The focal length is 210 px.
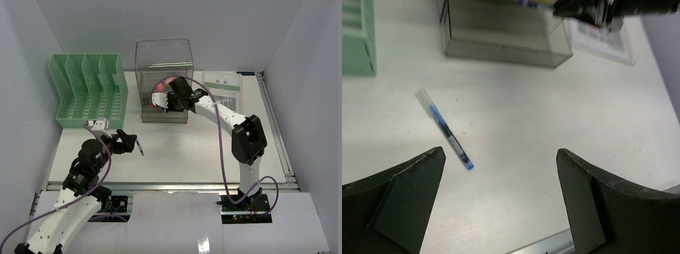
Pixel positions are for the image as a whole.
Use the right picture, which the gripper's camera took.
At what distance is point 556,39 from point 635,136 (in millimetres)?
294

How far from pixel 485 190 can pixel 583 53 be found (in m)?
0.371

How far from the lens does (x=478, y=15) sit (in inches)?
14.28

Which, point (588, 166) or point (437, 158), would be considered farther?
point (437, 158)

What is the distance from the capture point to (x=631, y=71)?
54.3 cm

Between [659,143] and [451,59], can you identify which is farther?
[659,143]

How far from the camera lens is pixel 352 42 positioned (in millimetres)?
226

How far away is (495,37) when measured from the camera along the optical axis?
37.1cm

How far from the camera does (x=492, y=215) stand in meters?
0.304

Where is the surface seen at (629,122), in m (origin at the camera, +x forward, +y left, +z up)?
(0.493, -0.294, 0.016)

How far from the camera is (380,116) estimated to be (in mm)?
267

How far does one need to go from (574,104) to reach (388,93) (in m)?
0.333

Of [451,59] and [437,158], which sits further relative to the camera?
[451,59]

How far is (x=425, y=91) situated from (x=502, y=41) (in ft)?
0.563

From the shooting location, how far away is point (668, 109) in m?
0.585

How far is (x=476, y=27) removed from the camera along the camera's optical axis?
356 mm

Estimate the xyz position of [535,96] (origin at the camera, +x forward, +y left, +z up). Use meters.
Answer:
(0.385, -0.054, 0.060)

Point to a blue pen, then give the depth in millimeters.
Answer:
(445, 130), 295 millimeters
